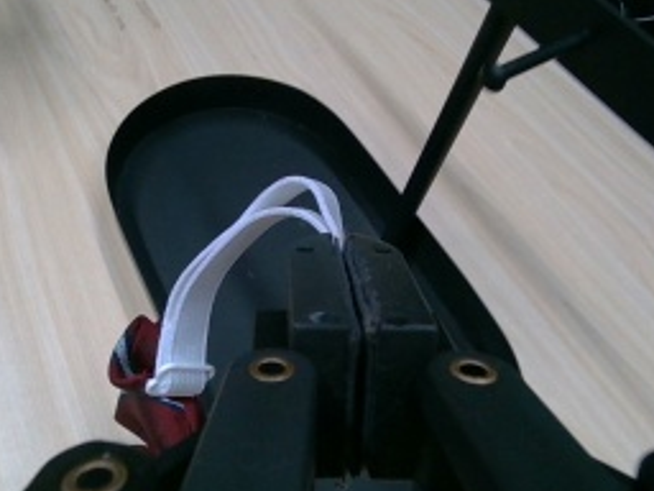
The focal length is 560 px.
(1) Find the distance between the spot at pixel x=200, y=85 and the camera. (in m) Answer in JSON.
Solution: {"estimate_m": 0.354}
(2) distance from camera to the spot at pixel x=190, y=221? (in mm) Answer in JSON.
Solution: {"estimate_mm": 325}
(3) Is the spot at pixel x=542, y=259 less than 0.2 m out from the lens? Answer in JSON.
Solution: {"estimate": false}
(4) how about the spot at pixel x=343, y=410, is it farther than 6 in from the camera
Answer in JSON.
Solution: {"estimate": false}
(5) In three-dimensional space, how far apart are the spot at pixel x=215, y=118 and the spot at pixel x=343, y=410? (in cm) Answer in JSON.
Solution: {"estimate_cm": 32.2}
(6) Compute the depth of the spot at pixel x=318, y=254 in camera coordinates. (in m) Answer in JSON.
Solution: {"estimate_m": 0.102}
